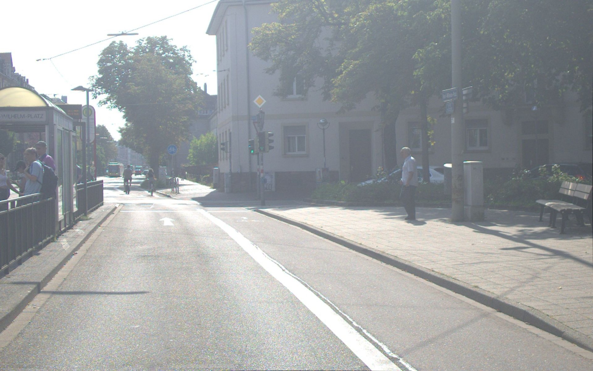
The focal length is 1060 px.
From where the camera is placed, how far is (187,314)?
1093cm

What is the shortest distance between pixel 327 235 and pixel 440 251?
6135 millimetres

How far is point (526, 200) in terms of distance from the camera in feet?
88.2

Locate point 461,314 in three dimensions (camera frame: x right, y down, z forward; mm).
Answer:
(1736, 1374, 11026)

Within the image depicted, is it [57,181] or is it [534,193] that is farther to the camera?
[534,193]

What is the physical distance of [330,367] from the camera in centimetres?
824

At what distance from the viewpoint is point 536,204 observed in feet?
85.9

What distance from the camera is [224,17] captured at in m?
62.6

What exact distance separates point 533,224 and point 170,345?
1416 cm

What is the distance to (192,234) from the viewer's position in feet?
75.2

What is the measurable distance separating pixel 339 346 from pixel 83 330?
2502mm

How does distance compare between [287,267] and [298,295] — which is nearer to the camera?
[298,295]

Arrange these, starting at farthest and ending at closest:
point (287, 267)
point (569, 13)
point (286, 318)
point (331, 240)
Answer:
point (569, 13)
point (331, 240)
point (287, 267)
point (286, 318)

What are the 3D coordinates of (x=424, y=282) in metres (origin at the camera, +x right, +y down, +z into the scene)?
(1.73, 1.32, 14.04)

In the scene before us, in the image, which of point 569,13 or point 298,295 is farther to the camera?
point 569,13

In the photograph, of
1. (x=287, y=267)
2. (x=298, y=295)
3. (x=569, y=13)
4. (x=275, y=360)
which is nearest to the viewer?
(x=275, y=360)

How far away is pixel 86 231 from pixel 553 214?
10.6m

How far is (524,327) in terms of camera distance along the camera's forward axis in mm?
10217

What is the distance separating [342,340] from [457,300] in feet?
10.5

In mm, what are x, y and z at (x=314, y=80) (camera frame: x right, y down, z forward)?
(943, -4829, 50908)

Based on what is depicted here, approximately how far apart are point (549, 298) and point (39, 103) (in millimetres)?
12115

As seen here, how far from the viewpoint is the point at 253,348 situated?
9.01 m

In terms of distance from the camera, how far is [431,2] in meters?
32.1
